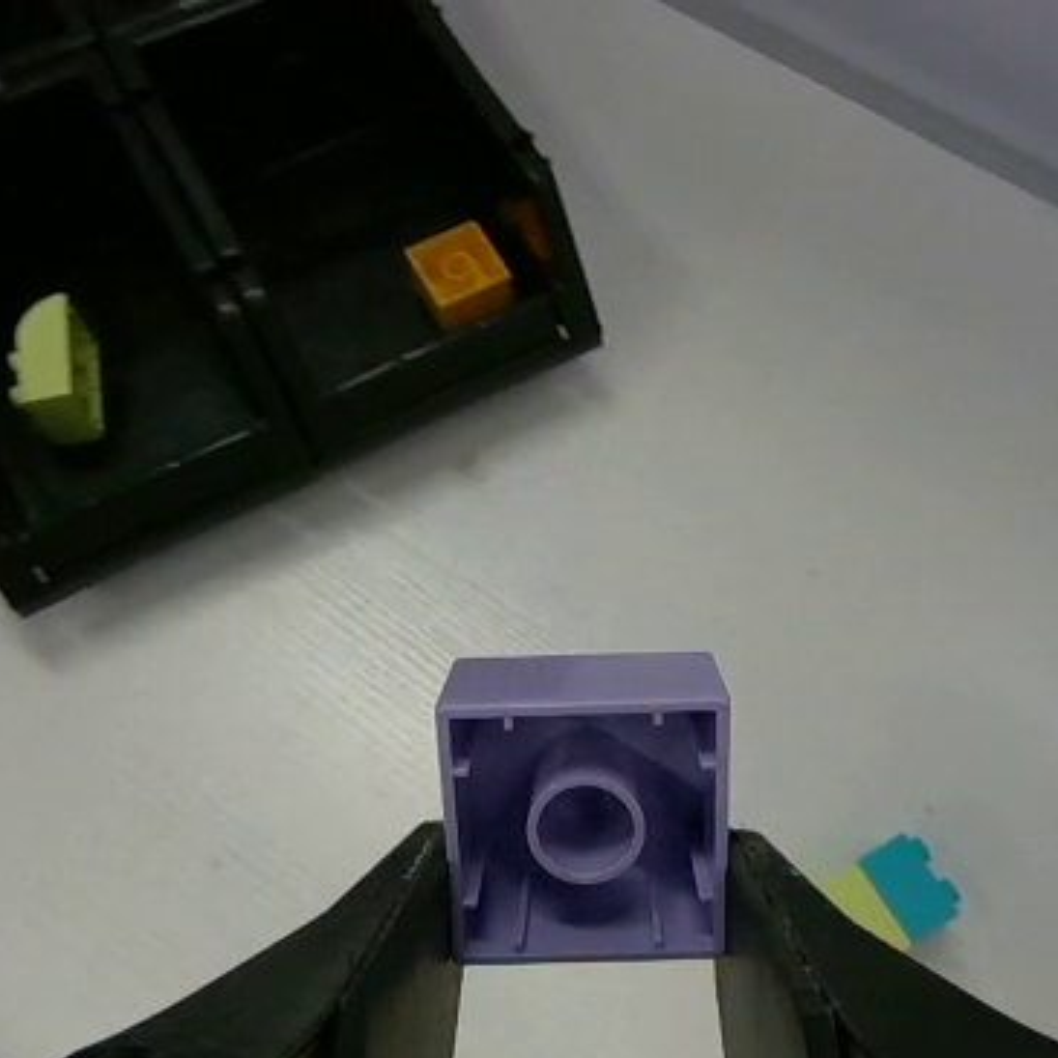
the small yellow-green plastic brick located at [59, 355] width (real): 0.033 m.
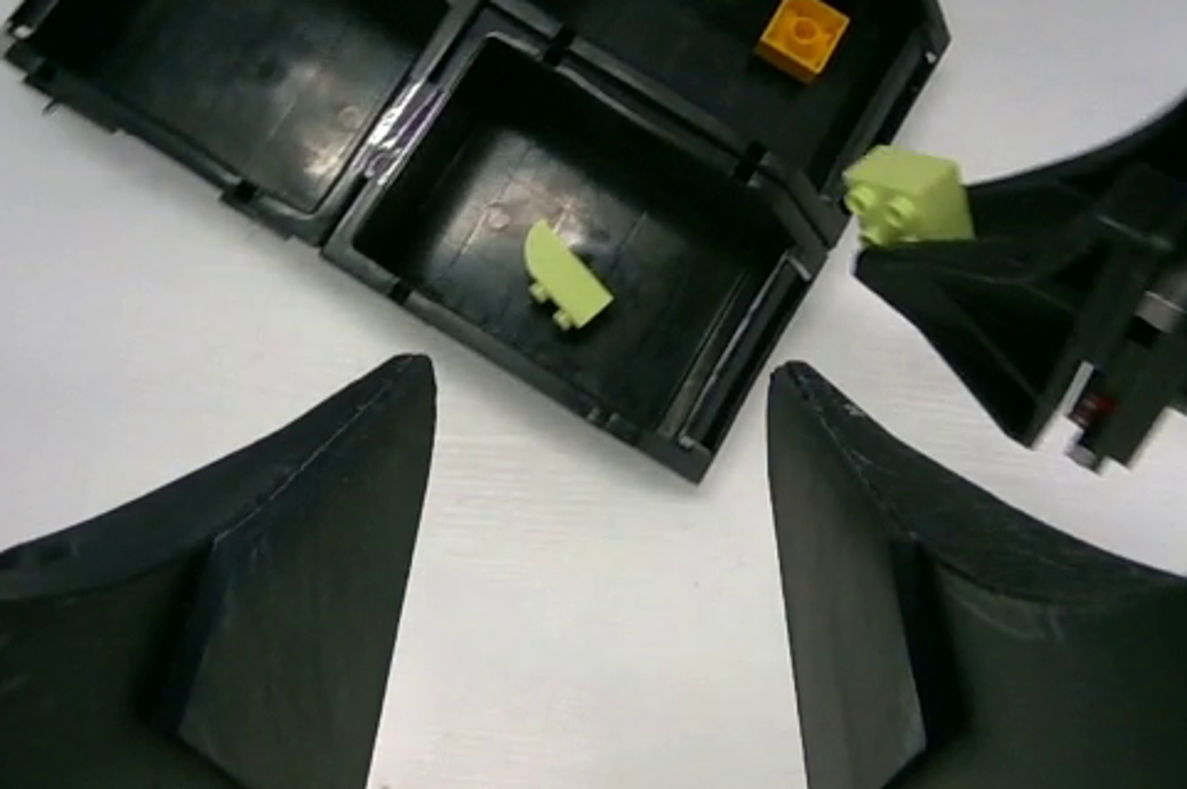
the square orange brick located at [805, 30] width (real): 0.033 m.
